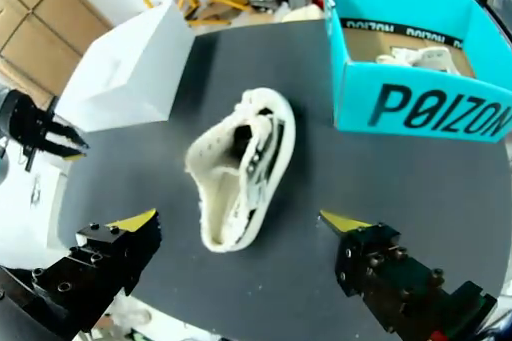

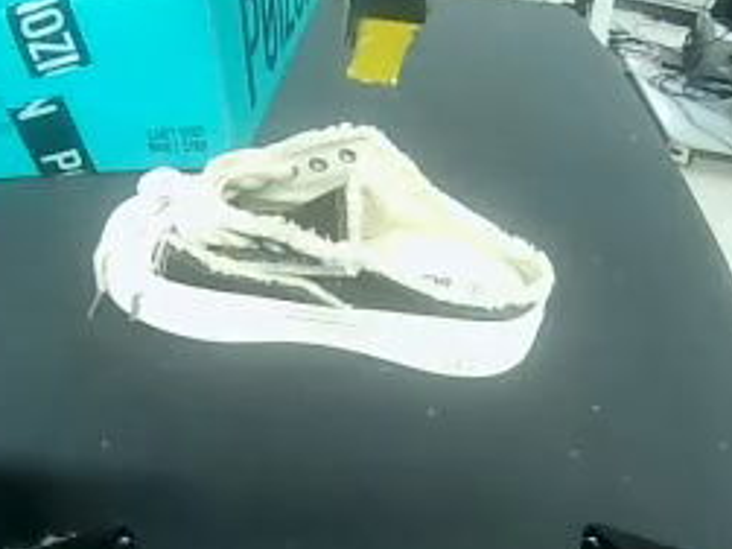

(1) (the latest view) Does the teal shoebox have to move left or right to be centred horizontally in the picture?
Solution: right
